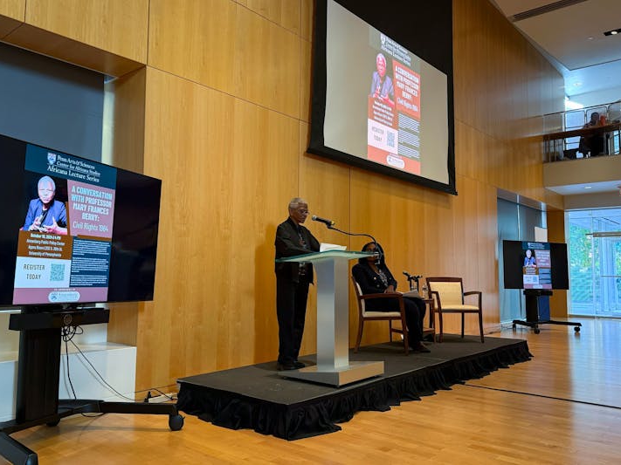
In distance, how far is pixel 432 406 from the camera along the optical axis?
137 inches

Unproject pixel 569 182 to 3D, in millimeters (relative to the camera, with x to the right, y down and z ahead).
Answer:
(5408, -1038, 10451)

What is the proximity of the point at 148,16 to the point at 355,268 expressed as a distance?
284cm

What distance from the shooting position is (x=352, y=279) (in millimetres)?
5099

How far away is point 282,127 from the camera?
15.5 feet

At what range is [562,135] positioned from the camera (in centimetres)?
1083

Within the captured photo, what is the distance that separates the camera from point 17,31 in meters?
3.22

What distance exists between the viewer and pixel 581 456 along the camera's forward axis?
96.0 inches

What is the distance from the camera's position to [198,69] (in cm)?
403

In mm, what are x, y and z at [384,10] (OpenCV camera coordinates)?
(876, -2626, 5947)

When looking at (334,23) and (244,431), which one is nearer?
(244,431)

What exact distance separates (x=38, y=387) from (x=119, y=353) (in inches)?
33.1

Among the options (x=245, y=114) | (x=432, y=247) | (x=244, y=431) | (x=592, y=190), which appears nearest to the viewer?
(x=244, y=431)

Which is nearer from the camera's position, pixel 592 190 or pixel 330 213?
pixel 330 213

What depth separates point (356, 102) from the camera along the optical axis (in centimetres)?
536

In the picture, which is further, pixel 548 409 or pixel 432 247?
pixel 432 247

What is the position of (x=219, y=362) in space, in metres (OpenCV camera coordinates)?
(-0.72, 1.03, 4.03)

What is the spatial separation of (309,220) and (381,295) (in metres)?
1.00

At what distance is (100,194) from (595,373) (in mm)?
4448

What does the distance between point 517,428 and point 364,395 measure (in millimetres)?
941

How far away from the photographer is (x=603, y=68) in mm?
11693

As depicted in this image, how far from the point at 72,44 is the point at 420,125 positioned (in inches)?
169

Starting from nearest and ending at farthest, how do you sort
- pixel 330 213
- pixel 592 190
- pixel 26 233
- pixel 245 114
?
pixel 26 233
pixel 245 114
pixel 330 213
pixel 592 190
